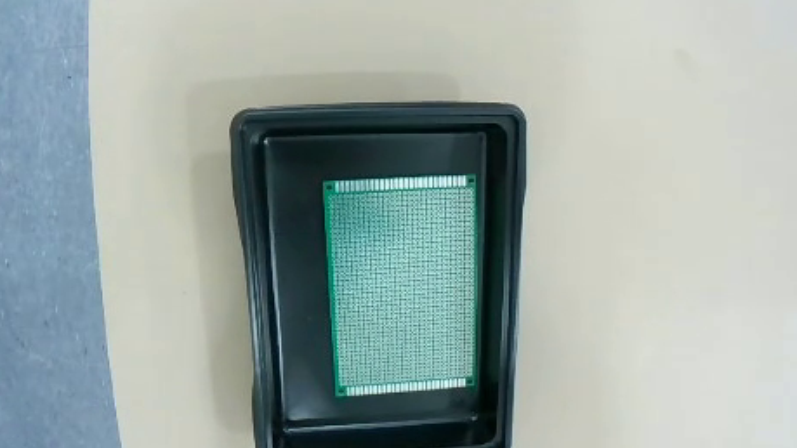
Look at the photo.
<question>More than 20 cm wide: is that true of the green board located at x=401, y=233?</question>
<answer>no</answer>
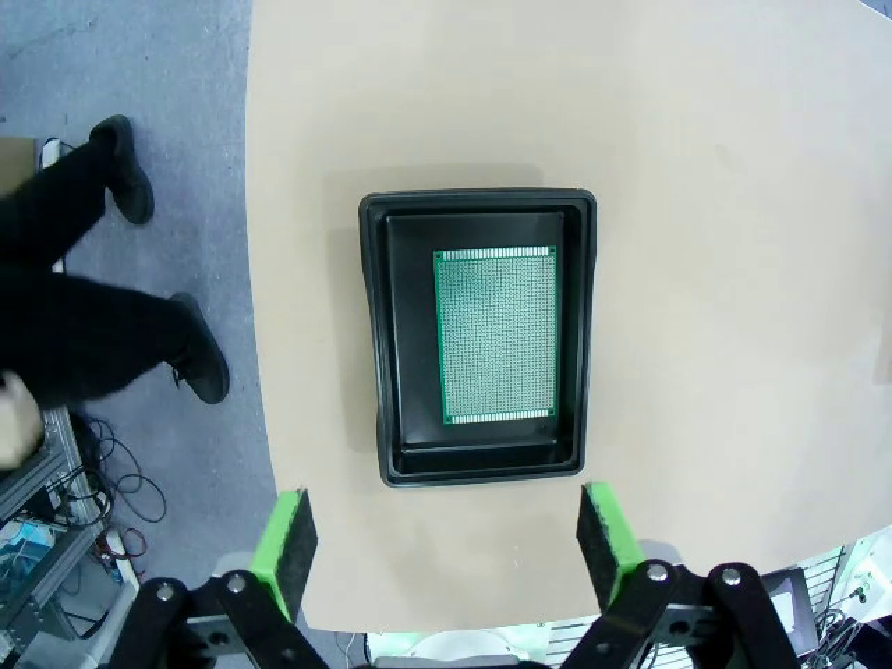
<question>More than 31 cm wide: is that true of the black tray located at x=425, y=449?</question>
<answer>no</answer>
